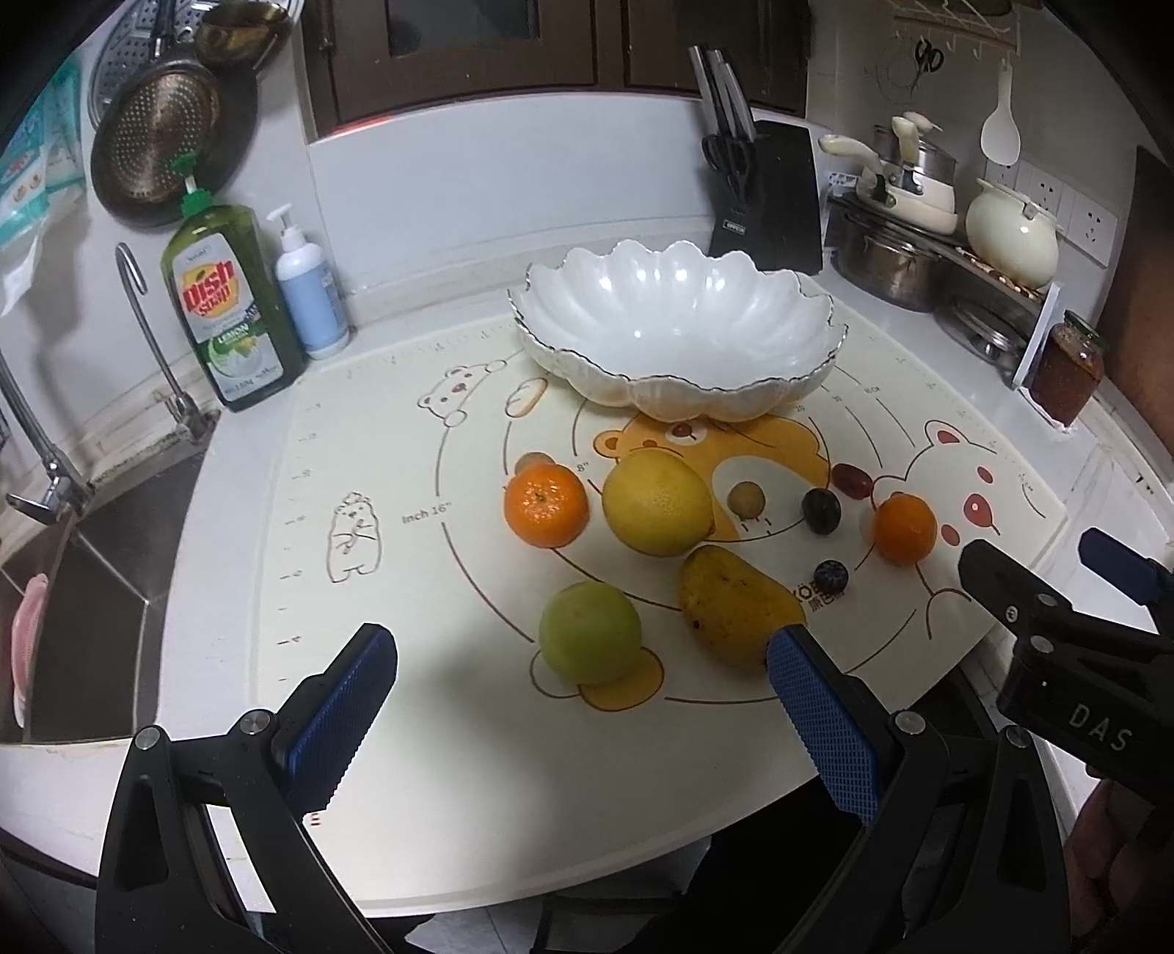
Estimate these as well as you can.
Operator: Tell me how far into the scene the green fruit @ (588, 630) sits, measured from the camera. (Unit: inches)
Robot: 7.5 inches
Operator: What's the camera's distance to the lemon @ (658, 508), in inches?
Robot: 8.8 inches
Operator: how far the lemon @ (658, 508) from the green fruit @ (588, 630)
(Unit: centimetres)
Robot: 7.2 centimetres
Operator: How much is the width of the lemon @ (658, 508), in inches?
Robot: 2.3 inches
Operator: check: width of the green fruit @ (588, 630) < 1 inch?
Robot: No
